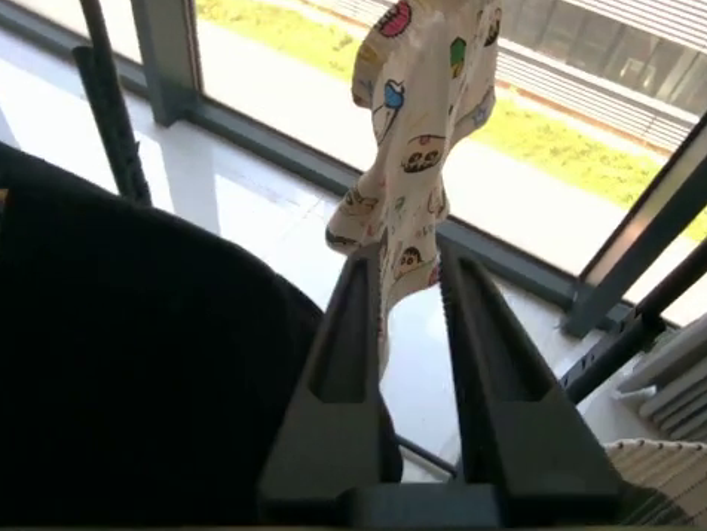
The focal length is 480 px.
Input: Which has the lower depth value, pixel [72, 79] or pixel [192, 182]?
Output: It looks like pixel [192, 182] is nearer.
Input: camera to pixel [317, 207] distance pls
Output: Roughly 149 cm.
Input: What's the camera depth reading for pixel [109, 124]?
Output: Around 62 cm.
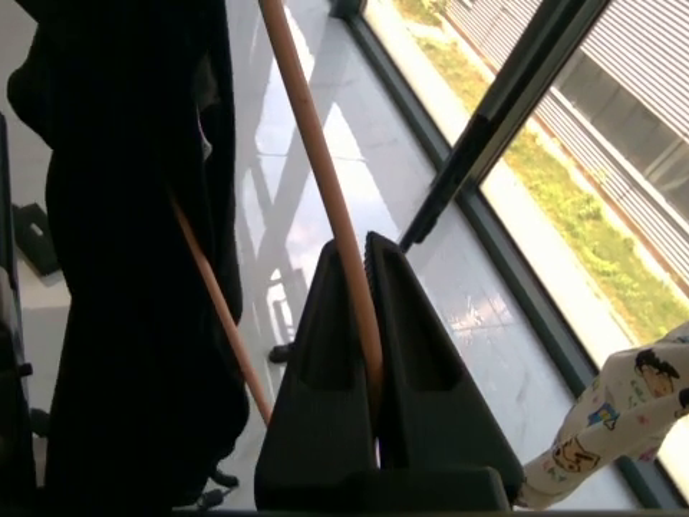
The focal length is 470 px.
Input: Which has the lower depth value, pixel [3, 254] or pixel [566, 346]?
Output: It looks like pixel [3, 254] is nearer.
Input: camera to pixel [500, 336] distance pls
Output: Roughly 113 cm.
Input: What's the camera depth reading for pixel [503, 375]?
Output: Around 106 cm.
